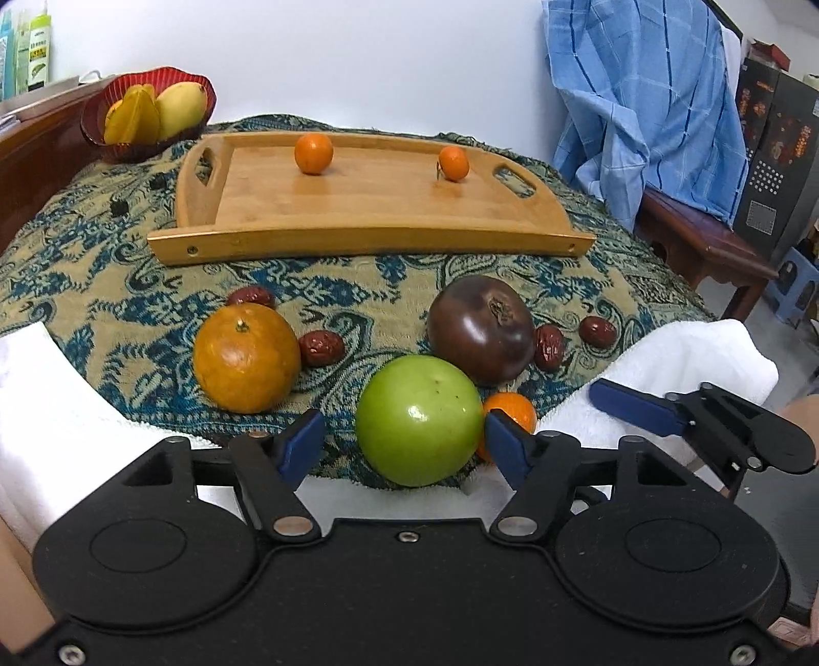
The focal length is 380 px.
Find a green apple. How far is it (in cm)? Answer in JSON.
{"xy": [418, 420], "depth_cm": 13.6}
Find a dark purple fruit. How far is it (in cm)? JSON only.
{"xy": [481, 328], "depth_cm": 20.1}
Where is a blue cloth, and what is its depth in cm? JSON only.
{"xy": [645, 103], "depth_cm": 63.6}
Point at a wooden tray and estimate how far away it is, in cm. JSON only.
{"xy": [369, 205], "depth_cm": 32.8}
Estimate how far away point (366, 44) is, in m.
0.61
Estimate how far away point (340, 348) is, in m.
0.21
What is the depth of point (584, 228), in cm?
43.9
